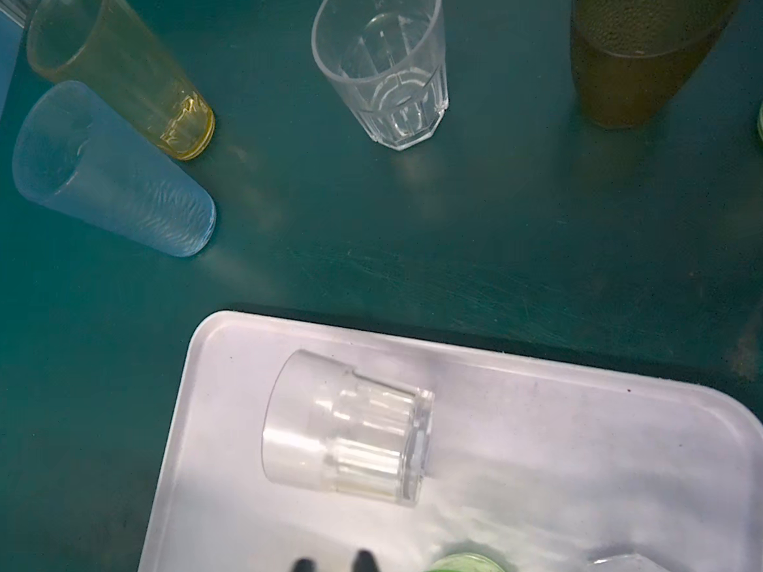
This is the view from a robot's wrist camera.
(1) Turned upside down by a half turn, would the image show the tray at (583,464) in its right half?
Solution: no
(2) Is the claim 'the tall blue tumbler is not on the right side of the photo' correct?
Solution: yes
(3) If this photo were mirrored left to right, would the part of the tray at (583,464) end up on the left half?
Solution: yes
